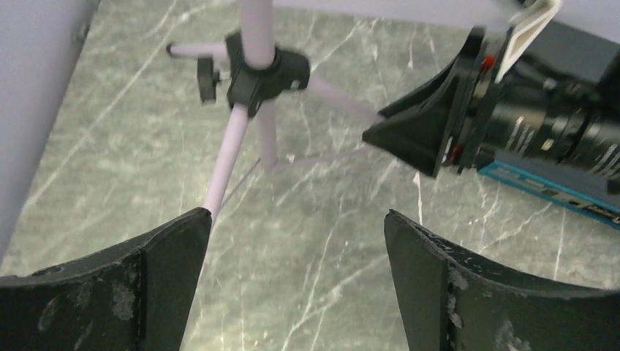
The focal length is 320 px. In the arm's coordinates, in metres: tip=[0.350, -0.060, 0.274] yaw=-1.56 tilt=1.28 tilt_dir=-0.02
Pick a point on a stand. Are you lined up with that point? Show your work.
Stand: at (270, 69)
Going straight down, the gripper lands at: (281, 271)
Error right in the image ≈ -0.019 m
Error up in the image ≈ 0.099 m
Image right, in the arm's axes = (cos(yaw), sin(yaw)) = (cos(-1.56), sin(-1.56)) = (0.011, -1.000)
Image up, in the arm's axes = (-sin(yaw), cos(yaw)) = (1.000, 0.011)
Move = error right × image right + error up × image up = -0.019 × (0.011, -1.000) + 0.099 × (1.000, 0.011) = (0.099, 0.020) m
Goal = tip + move = (0.350, -0.060) + (0.099, 0.020) = (0.449, -0.040) m
Distance to move = √(0.099² + 0.020²) = 0.101 m
Lined up (within 0.02 m)? 0.101 ≥ 0.02, so no
